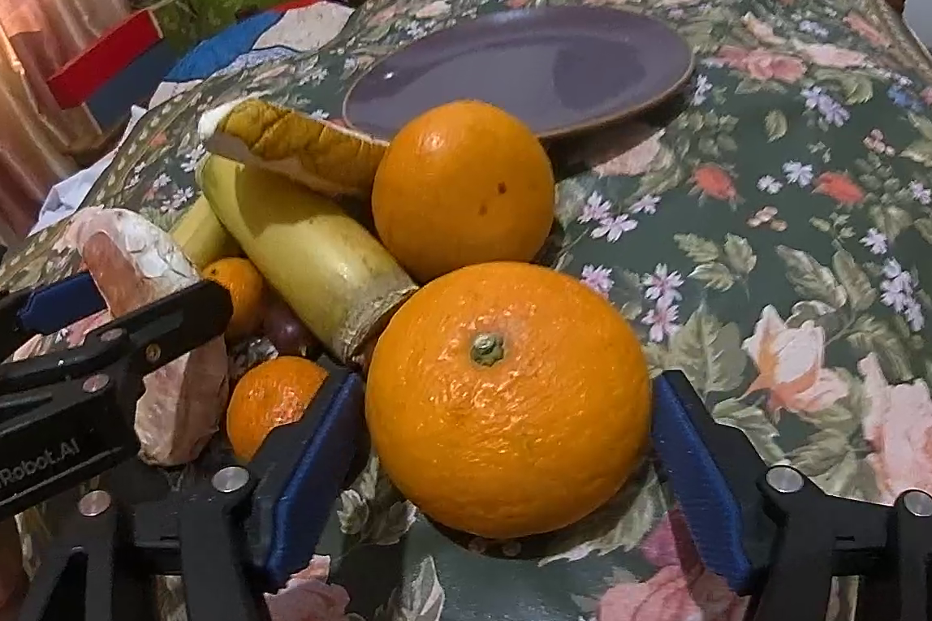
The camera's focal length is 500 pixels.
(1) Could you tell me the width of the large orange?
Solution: I'd put it at 6.1 cm.
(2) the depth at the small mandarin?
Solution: Estimated at 11.8 cm.
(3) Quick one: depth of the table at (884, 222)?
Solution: It's about 16.4 cm away.
